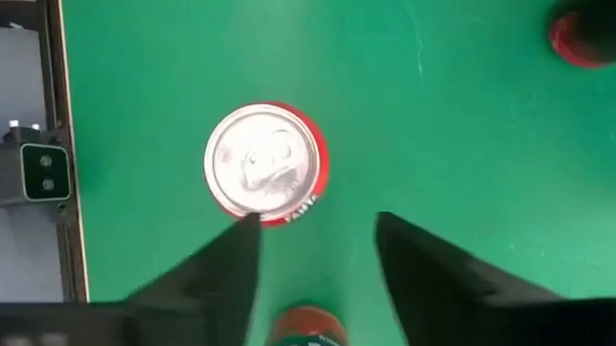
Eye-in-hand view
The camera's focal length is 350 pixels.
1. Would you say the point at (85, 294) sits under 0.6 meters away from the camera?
yes
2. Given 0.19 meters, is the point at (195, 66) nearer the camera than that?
no
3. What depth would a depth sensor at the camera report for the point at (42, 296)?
0.286 meters
